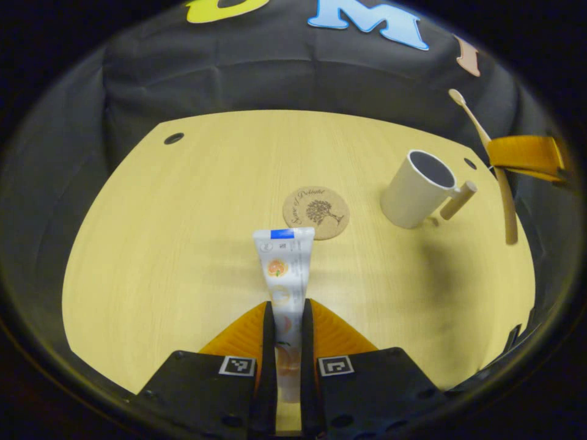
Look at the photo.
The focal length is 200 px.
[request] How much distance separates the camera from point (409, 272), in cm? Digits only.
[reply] 23.8
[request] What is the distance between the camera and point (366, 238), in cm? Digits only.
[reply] 27.1
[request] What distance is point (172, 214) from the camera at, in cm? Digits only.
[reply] 28.5
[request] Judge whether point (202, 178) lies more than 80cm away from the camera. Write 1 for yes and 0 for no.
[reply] 0
